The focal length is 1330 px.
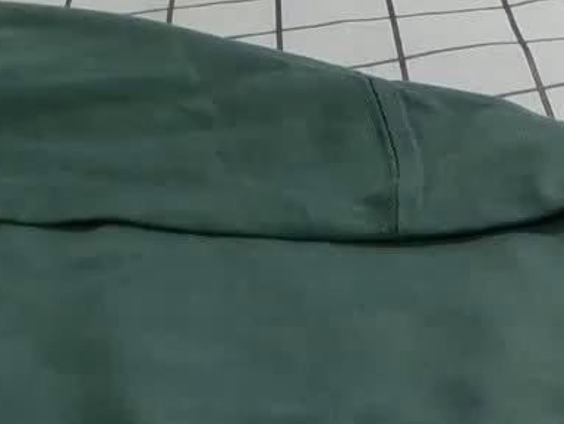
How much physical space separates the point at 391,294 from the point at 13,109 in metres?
0.16

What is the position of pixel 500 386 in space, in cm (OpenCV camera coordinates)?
(5.9, 4.7, 35.7)

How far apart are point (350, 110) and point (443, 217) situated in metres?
0.07

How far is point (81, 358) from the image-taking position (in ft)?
1.29

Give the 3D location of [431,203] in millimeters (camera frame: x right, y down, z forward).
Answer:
(49, -3, 429)

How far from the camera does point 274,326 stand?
1.289 ft

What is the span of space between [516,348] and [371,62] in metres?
0.19

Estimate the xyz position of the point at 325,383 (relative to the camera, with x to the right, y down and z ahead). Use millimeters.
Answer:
(12, 48, 367)

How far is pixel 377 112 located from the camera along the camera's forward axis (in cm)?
46.6

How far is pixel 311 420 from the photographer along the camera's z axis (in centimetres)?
35.6

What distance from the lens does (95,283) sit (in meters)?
0.42

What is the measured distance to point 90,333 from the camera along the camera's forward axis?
0.40 m

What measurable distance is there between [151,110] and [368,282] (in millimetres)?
117

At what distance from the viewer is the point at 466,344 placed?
0.37m

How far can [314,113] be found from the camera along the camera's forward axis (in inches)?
18.63

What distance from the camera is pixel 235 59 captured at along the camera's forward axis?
49.8cm

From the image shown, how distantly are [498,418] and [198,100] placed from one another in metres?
0.19
